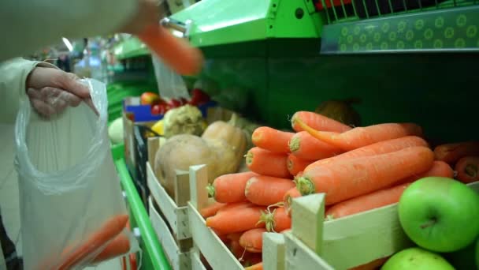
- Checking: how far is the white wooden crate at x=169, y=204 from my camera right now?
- 85.9 cm.
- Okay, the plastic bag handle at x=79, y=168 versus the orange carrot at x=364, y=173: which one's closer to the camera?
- The orange carrot.
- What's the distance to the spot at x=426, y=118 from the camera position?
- 83.7 cm.
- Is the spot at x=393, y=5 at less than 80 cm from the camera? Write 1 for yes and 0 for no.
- 1
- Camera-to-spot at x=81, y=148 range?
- 78.0 cm.
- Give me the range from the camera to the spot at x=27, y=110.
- 69.6 cm.
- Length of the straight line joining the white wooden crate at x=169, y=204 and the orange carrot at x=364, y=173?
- 36.7 cm.
